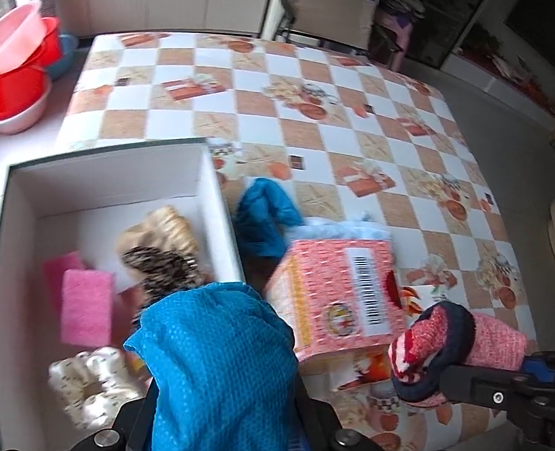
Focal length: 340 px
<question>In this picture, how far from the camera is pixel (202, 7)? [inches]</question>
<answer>55.4 inches</answer>
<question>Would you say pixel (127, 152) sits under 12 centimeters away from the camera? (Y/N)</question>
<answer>N</answer>
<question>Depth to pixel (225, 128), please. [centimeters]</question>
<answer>47.4 centimeters</answer>
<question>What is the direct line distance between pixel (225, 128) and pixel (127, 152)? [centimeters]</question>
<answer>20.0 centimeters</answer>
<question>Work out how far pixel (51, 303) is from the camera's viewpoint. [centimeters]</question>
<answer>27.9 centimeters</answer>
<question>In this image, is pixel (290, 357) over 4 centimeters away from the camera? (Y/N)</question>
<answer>Y</answer>
